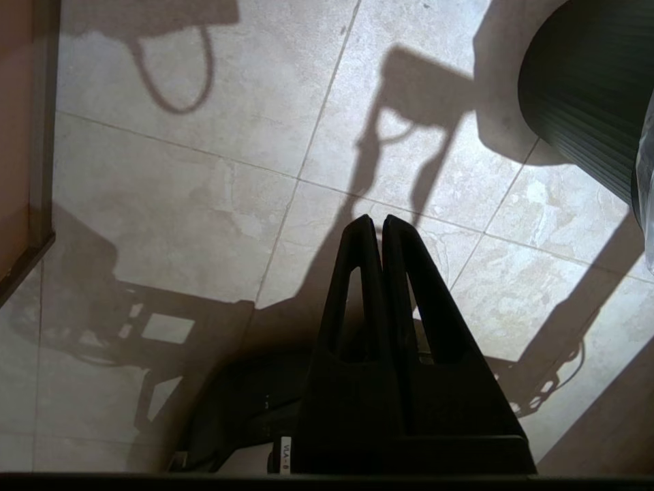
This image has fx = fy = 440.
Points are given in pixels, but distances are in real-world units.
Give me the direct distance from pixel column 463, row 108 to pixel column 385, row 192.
Straight line: 15.4 centimeters.

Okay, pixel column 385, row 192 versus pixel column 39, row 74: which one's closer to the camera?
I'd say pixel column 39, row 74.

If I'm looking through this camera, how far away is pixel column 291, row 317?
Close to 73.3 centimeters.

